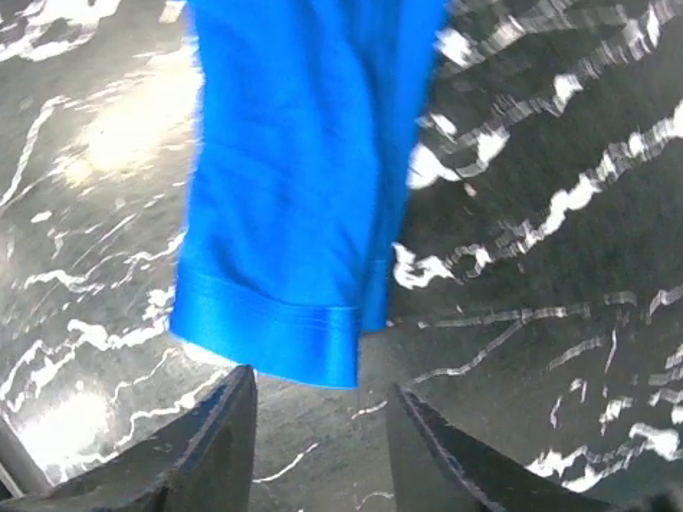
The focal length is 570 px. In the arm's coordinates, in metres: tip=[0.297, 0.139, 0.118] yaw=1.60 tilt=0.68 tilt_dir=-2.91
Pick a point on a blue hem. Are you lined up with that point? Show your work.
Blue hem: at (305, 344)
Spot straight below the gripper: (342, 342)
Gap right in the picture ~ -0.014 m
Gap up in the picture ~ -0.002 m
Picture right, in the arm's axes = (cos(yaw), sin(yaw)) = (cos(1.60), sin(1.60)) = (-0.029, 1.000)
Picture up, in the arm's axes = (-sin(yaw), cos(yaw)) = (-1.000, -0.029)
Move = gap right * picture right + gap up * picture up = -0.014 * (-0.029, 1.000) + (-0.002) * (-1.000, -0.029) = (0.002, -0.014) m
Goal = tip + move = (0.297, 0.139) + (0.002, -0.014) = (0.299, 0.125) m
Length of the move = sqrt(0.002**2 + (-0.014)**2) = 0.014 m
Lined up (within 0.02 m)? 0.014 < 0.02, so yes
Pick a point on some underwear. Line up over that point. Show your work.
Underwear: at (318, 56)
Spot straight below the gripper: (342, 342)
Gap right in the picture ~ -0.010 m
Gap up in the picture ~ 0.100 m
Picture right, in the arm's axes = (cos(yaw), sin(yaw)) = (cos(1.60), sin(1.60)) = (-0.029, 1.000)
Picture up, in the arm's axes = (-sin(yaw), cos(yaw)) = (-1.000, -0.029)
Move = gap right * picture right + gap up * picture up = -0.010 * (-0.029, 1.000) + 0.100 * (-1.000, -0.029) = (-0.100, -0.013) m
Goal = tip + move = (0.297, 0.139) + (-0.100, -0.013) = (0.197, 0.126) m
Length of the move = sqrt((-0.100)**2 + (-0.013)**2) = 0.101 m
Lined up before the move (within 0.02 m)? 0.101 >= 0.02, so no
